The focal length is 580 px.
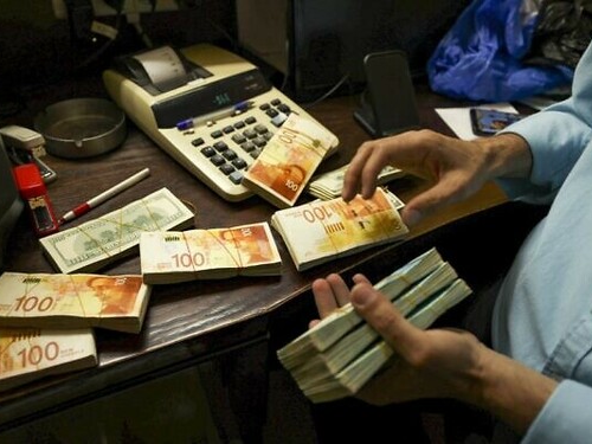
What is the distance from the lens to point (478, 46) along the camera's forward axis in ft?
3.89

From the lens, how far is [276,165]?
863mm

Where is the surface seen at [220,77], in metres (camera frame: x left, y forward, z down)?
(0.13, 1.03, -0.26)

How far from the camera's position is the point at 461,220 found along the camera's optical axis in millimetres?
853

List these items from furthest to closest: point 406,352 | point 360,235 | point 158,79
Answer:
point 158,79, point 360,235, point 406,352

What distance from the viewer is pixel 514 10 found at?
115 centimetres

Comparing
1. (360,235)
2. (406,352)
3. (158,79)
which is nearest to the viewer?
(406,352)

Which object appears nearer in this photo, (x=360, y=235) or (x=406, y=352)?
(x=406, y=352)

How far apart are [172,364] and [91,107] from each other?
1.74ft

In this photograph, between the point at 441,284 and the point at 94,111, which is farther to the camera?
the point at 94,111

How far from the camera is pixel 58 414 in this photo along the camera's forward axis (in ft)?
2.26

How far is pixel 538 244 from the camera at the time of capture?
0.77 metres

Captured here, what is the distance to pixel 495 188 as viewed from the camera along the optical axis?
36.3 inches

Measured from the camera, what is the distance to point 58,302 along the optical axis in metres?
0.66

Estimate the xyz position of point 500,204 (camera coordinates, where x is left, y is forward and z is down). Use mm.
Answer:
(-318, 899, -28)

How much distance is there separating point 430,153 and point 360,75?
40 cm

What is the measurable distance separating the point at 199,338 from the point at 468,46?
87cm

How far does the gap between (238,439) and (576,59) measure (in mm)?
969

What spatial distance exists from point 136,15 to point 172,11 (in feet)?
0.25

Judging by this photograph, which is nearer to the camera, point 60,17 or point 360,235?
point 360,235

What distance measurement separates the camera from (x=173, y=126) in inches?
37.5

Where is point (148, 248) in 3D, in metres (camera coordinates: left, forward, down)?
(0.19, 0.73, 0.03)

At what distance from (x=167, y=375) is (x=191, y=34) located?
2.63ft
